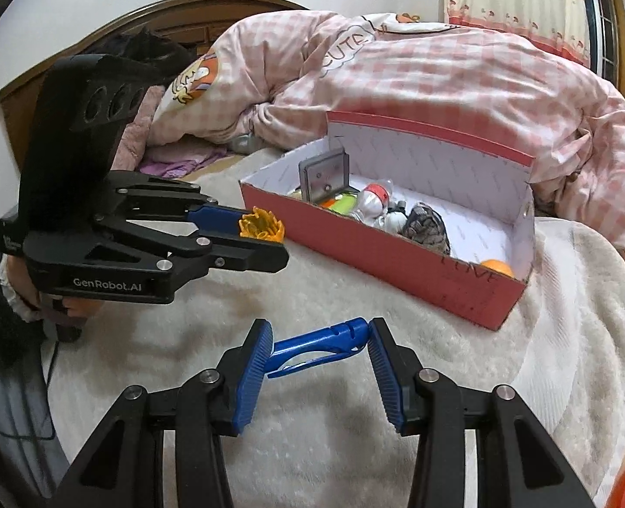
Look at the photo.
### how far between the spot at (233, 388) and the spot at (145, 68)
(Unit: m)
0.169

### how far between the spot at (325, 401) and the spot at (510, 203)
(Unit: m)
0.282

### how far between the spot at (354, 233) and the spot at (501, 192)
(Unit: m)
0.195

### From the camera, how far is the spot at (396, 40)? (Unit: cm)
30.1

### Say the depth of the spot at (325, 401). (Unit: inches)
5.4

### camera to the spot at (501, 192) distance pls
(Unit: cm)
24.2

